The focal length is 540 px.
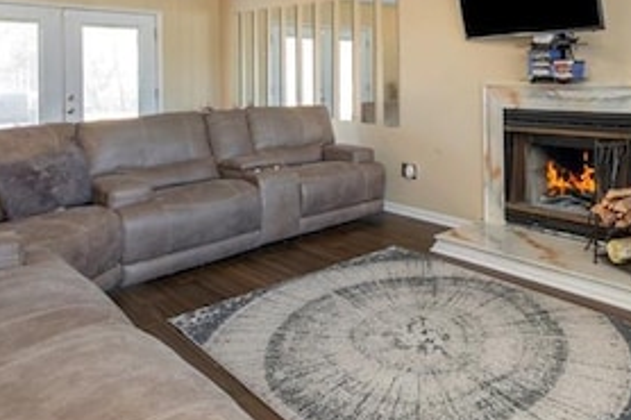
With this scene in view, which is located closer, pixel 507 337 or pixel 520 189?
pixel 507 337

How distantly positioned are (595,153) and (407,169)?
165 cm

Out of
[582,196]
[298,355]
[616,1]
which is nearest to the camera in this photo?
[298,355]

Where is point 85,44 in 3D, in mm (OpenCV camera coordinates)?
(-2538, -1912, 6097)

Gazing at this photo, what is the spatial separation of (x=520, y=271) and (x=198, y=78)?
16.4ft

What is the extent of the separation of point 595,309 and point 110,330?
90.9 inches

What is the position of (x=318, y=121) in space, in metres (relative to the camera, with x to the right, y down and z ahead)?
(0.06, -0.84, 4.87)

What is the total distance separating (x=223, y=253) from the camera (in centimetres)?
369

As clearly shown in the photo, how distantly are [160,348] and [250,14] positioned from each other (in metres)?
5.36

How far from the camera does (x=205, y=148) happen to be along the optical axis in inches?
166

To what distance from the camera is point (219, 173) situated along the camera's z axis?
13.5 feet

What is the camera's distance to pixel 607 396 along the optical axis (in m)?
2.14

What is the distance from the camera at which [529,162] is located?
3846 millimetres

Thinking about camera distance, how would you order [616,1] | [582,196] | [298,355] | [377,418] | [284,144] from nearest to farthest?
[377,418] < [298,355] < [616,1] < [582,196] < [284,144]

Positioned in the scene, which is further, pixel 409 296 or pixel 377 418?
pixel 409 296

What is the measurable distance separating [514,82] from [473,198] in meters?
0.97

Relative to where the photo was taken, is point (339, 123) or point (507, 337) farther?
point (339, 123)

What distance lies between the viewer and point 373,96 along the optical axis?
16.1ft

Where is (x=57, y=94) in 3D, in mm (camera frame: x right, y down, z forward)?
(-2733, -1321, 6027)

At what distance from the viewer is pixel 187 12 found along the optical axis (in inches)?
260

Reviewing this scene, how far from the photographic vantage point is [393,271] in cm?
343

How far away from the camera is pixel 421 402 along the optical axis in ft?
7.18

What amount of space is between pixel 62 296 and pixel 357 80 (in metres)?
3.58
